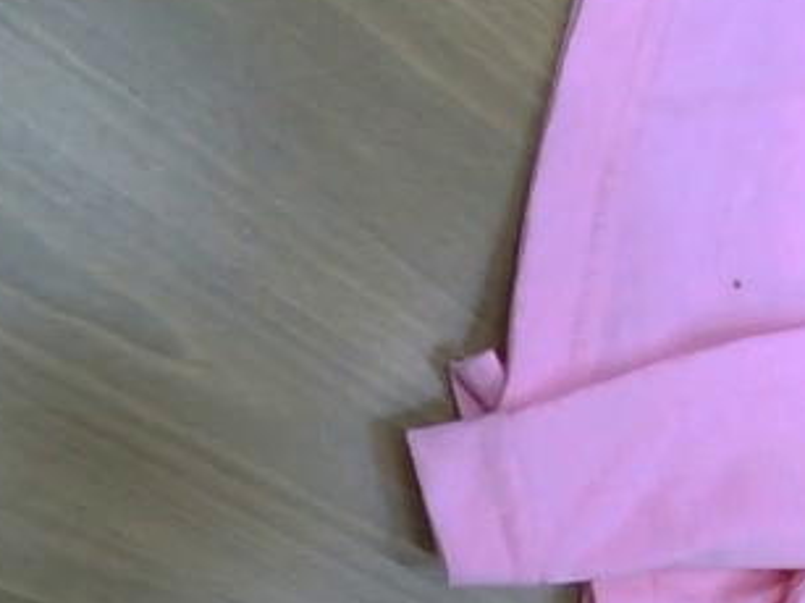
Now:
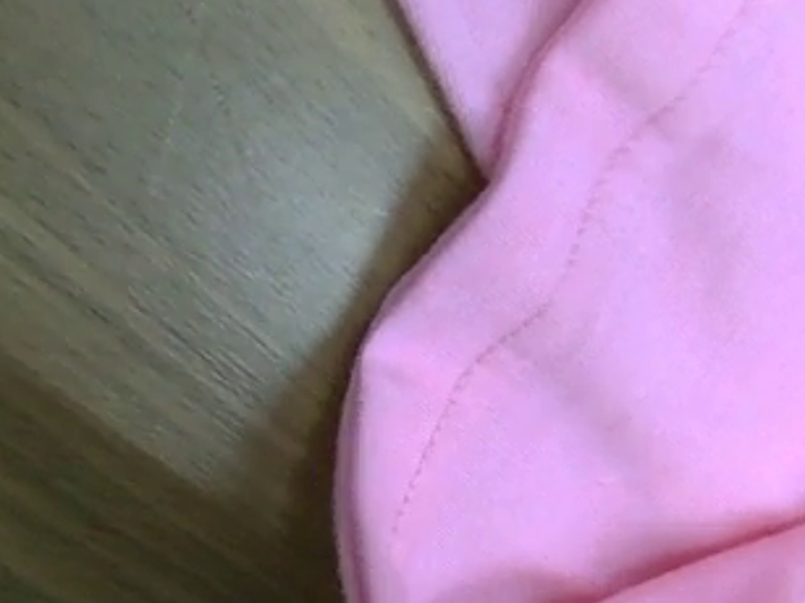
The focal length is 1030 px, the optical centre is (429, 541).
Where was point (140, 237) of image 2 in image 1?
[54, 10]
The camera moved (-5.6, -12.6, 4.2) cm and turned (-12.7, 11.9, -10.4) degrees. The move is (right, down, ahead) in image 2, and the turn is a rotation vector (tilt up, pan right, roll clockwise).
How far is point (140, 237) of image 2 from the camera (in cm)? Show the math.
In image 1: (54, 10)
Lens distortion: small
With the camera's turn undone = (54, 10) rotated by (12.7, -11.9, 10.4) degrees = (-146, -510)
Shift in y = -510 - 237 = -747 px
Pixels from centre = -510 - 541 = -1051 px
Depth = (focal length * move down - pixels from centre * move ahead) / shift = (1030 * (-12.6) - (-1051) * 4.2) / (-747) = (-12978 - (-4414.2)) / (-747) = -8563.8 / (-747) = 11.5 cm
